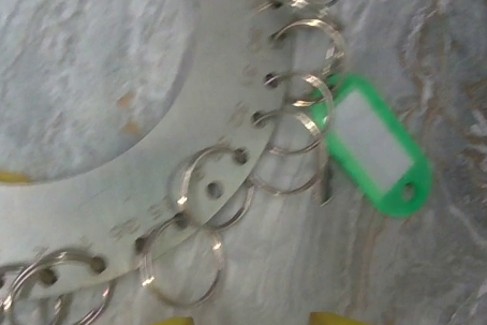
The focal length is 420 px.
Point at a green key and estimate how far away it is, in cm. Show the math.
Pixel: (375, 157)
Edges: (333, 100), (423, 204)
Apparent span = sqrt((423 - 333)^2 + (204 - 100)^2) = 138 px
True span: about 4.3 cm
Depth = focal length * true span / apparent span = 420 * 4.3 / 138 = 13.1 cm
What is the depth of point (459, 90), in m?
0.135
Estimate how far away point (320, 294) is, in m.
0.121
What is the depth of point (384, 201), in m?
0.126
